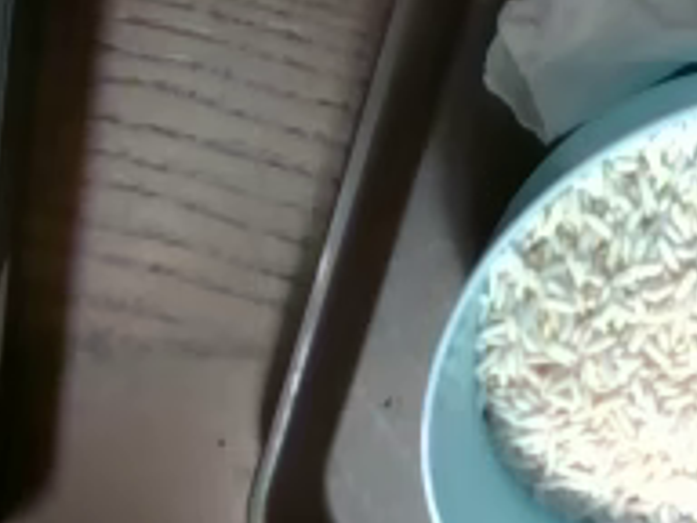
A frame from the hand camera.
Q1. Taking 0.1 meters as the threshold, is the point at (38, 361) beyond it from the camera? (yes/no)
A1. Yes

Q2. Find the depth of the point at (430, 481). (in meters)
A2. I'd estimate 0.19 meters.

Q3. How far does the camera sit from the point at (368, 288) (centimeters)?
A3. It's 23 centimeters away.

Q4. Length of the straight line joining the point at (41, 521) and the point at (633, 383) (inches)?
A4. 5 inches

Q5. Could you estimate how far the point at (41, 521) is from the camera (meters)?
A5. Its depth is about 0.26 meters.

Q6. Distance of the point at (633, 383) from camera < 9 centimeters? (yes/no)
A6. No

